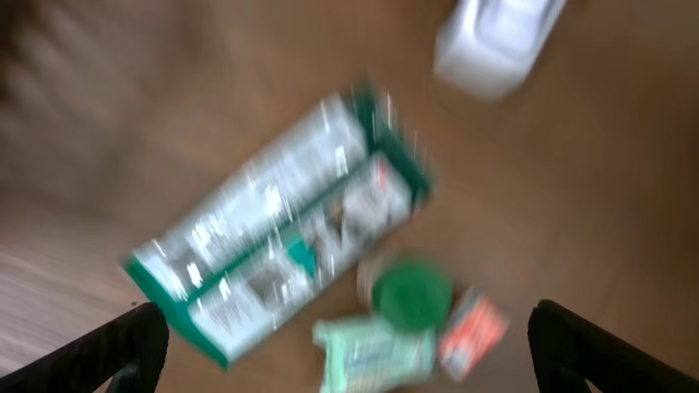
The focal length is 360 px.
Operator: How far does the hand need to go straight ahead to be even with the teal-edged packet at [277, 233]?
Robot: about 22.0 centimetres
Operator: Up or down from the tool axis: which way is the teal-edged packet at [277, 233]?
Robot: down
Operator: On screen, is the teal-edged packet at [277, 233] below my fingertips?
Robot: no
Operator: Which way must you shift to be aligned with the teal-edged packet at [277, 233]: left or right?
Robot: left
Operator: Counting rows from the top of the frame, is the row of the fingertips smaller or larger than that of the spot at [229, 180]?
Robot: larger
